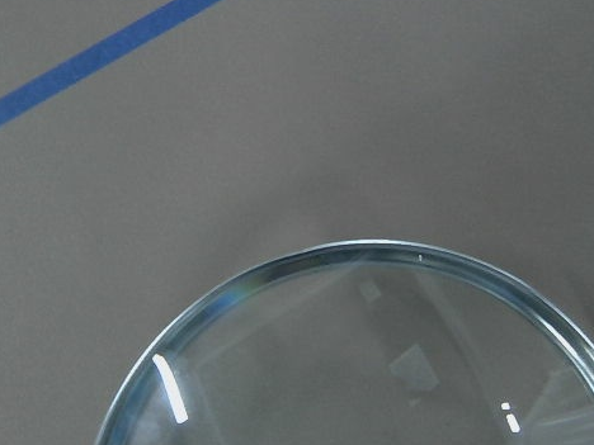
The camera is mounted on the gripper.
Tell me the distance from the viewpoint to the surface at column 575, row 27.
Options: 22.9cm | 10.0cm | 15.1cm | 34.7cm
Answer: 22.9cm
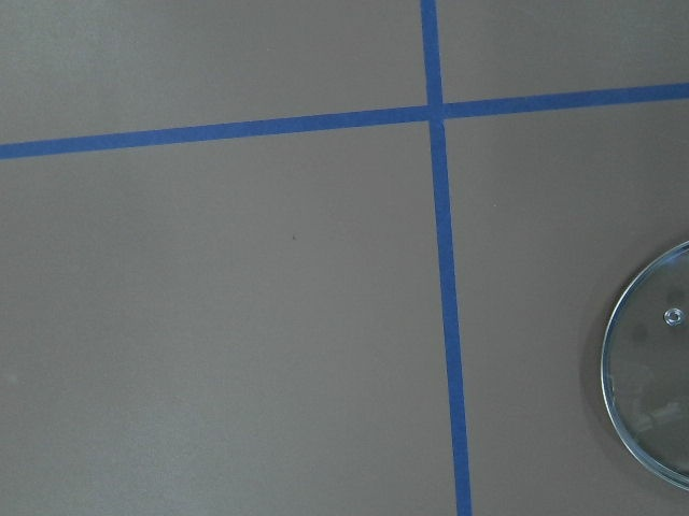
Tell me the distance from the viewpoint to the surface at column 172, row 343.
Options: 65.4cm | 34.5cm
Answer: 34.5cm
